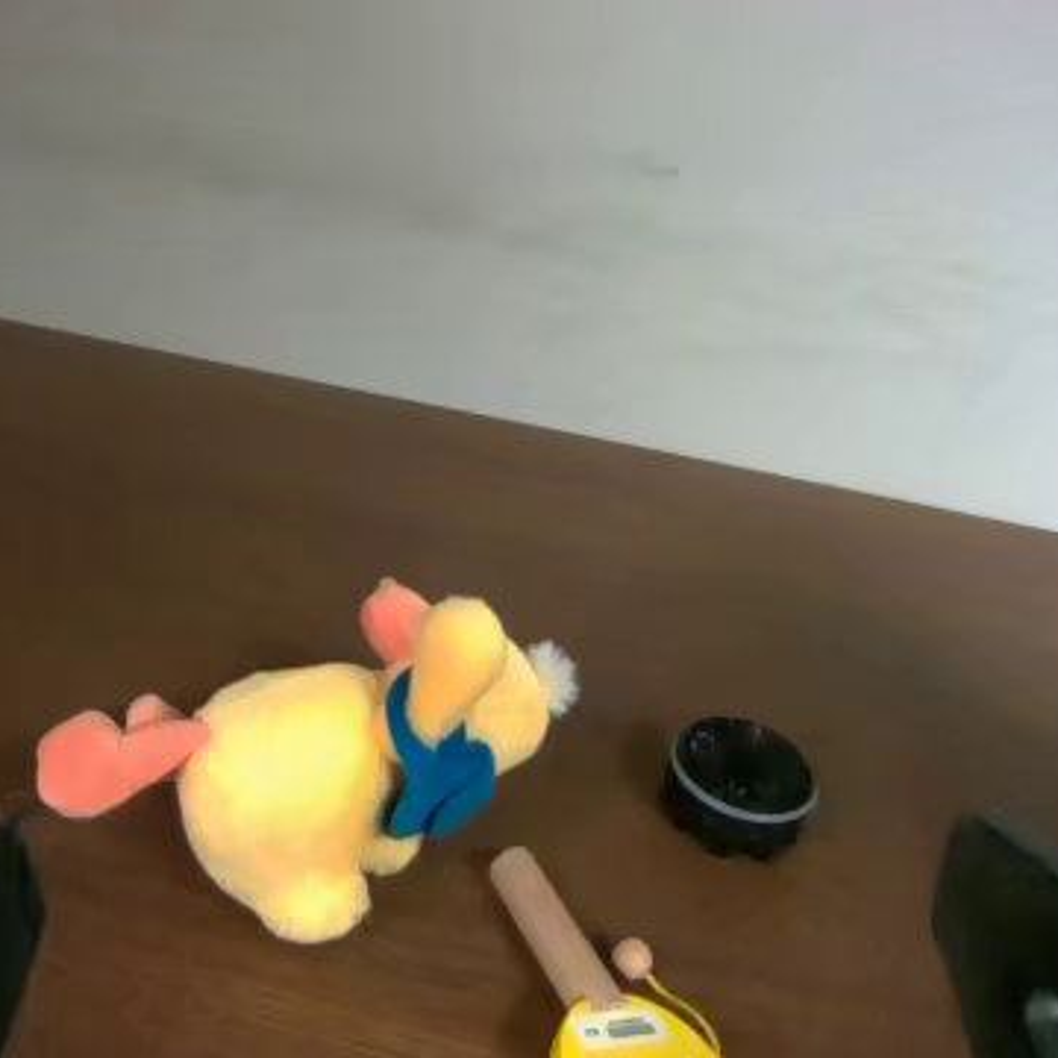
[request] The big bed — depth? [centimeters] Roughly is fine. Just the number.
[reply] not in the image
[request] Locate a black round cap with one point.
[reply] (742,786)
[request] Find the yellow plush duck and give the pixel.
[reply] (330,777)
